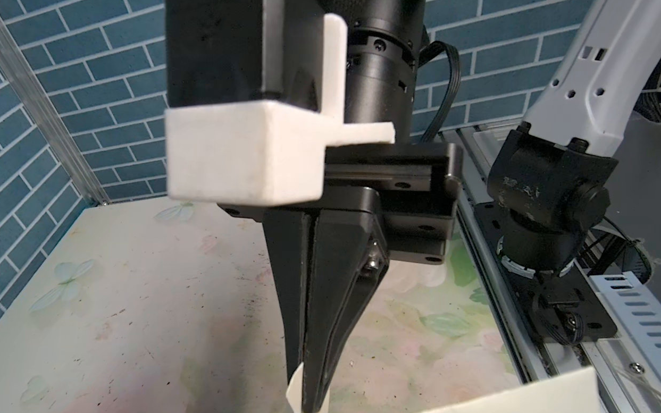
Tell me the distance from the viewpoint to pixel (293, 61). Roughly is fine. 3 inches.
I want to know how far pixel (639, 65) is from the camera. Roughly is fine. 13 inches.
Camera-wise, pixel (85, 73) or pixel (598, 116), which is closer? Pixel (598, 116).
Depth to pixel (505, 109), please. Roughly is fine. 27 inches.
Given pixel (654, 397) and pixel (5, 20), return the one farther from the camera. Pixel (5, 20).
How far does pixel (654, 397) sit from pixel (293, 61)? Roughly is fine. 17 inches.
